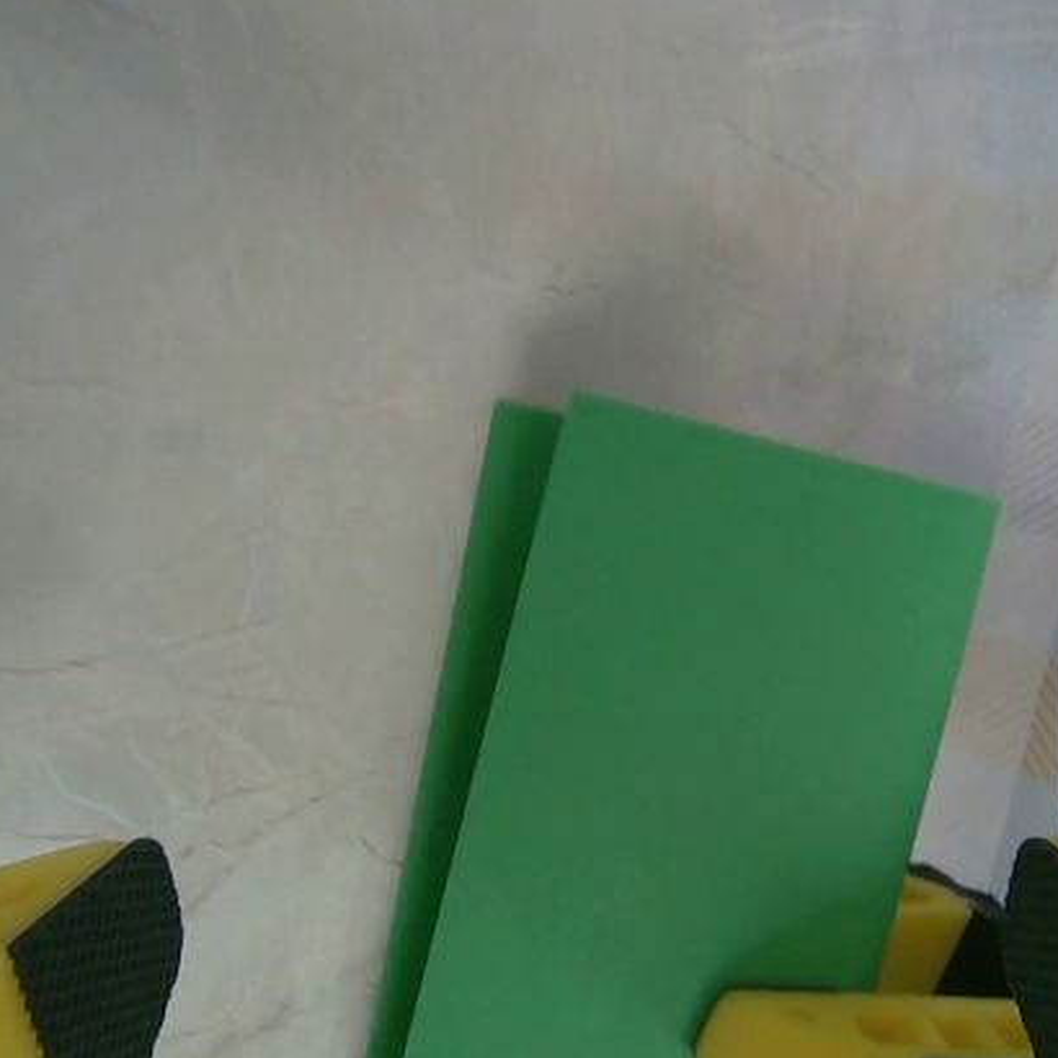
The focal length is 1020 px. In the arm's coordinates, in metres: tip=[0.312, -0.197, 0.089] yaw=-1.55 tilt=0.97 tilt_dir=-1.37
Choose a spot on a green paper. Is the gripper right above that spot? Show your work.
Green paper: pixel (744, 610)
Where the gripper would land: (137, 688)
Offset right in the image ≈ 0.085 m
Offset up in the image ≈ -0.009 m (as if seen from straight overhead; perspective puts the point's pixel above the landing spot)
Image right, in the arm's axes = (cos(yaw), sin(yaw)) = (cos(-1.55), sin(-1.55)) = (0.021, -1.000)
Image up, in the arm's axes = (-sin(yaw), cos(yaw)) = (1.000, 0.021)
Move = offset right × image right + offset up × image up = 0.085 × (0.021, -1.000) + (-0.009) × (1.000, 0.021) = (-0.007, -0.085) m
New position = tip + move = (0.312, -0.197) + (-0.007, -0.085) = (0.305, -0.282) m
Length of the move = √((-0.007)² + (-0.085)²) = 0.085 m
Lined up (within 0.02 m)? 0.085 ≥ 0.02, so no
